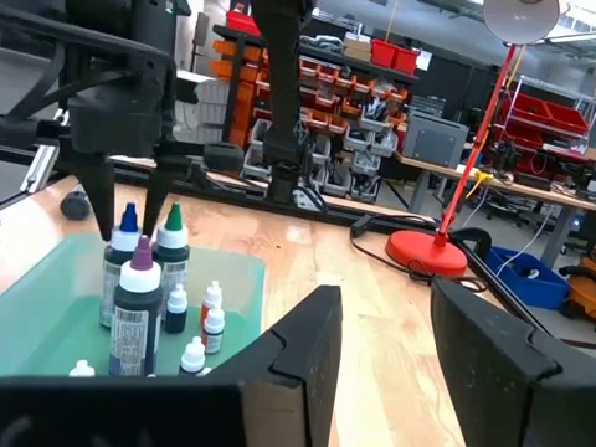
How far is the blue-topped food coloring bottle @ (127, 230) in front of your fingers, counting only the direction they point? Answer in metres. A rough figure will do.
0.22
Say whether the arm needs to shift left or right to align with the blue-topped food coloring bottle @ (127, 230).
left
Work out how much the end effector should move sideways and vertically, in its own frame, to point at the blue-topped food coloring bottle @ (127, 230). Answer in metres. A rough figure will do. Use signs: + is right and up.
[-0.20, -0.07]
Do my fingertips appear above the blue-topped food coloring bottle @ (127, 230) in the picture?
no
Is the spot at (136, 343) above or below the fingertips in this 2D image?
below
